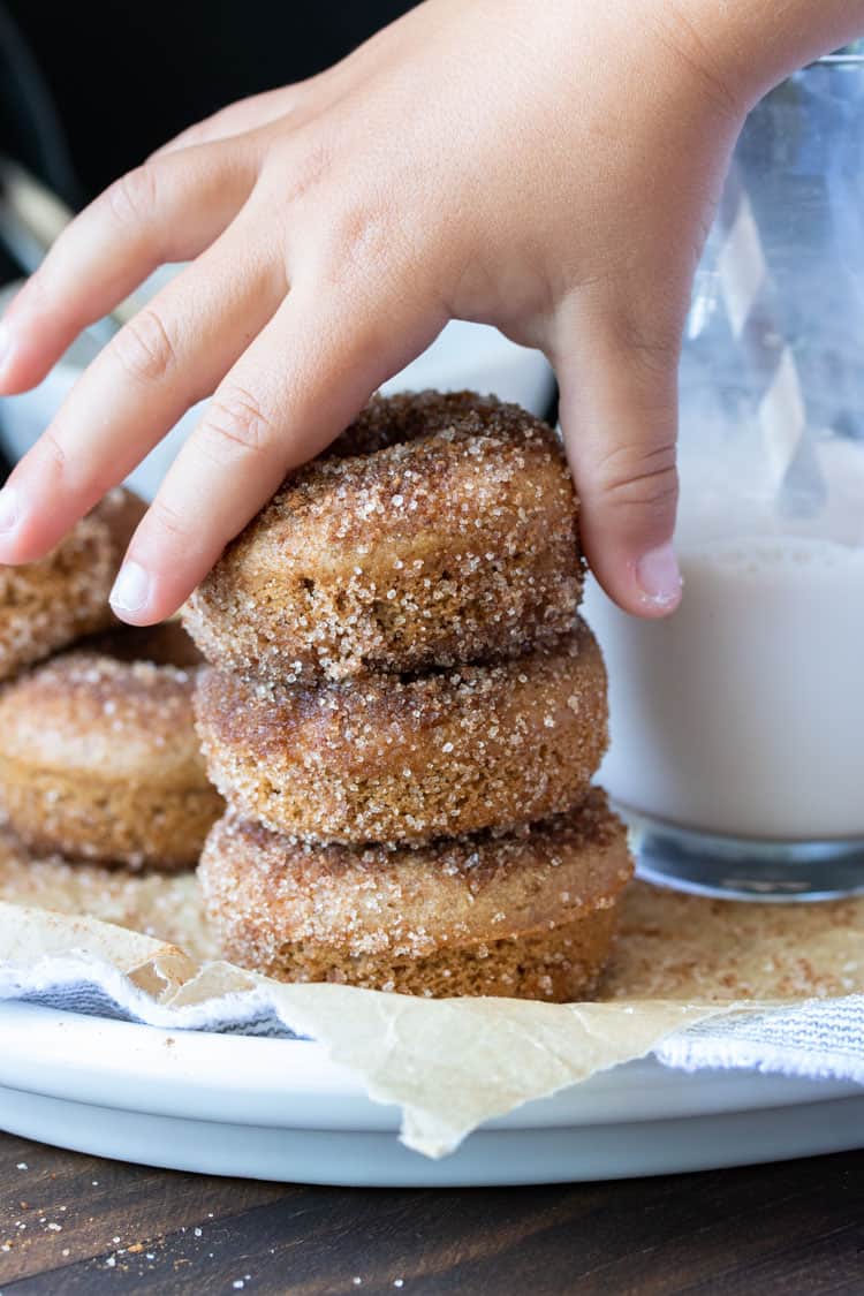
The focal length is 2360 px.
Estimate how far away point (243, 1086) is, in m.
0.365
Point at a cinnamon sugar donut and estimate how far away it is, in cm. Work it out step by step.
Position in the image: (424, 906)
Endpoints: (206, 906), (614, 906)
Apparent size = 614 - 206 = 408 px
Real size ~ 6.9 cm
Distance from the camera = focal length * real size / apparent size = 2360 * 6.9 / 408 = 39.9 cm
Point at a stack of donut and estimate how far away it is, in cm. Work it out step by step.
Position in the image: (414, 714)
Endpoints: (408, 398), (414, 988)
Apparent size = sqrt((414 - 408)**2 + (988 - 398)**2) = 590 px
Real size ~ 9.9 cm
Distance from the camera = focal length * real size / apparent size = 2360 * 9.9 / 590 = 39.6 cm
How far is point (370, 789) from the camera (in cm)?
39.3
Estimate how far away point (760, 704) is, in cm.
45.5
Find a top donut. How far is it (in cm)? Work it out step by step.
Position in the image: (403, 547)
Endpoints: (194, 633), (570, 480)
Apparent size = sqrt((570 - 194)**2 + (633 - 480)**2) = 406 px
Real size ~ 6.7 cm
Distance from the camera = focal length * real size / apparent size = 2360 * 6.7 / 406 = 38.9 cm
